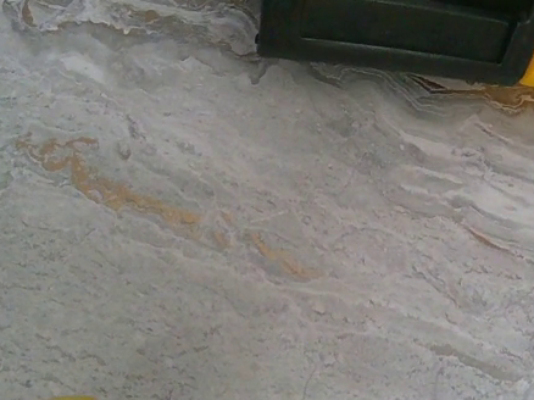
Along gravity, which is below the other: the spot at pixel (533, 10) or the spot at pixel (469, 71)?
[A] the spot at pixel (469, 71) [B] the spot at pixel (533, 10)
[A] the spot at pixel (469, 71)
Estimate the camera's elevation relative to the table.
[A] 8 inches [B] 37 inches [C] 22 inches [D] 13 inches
[A] 8 inches
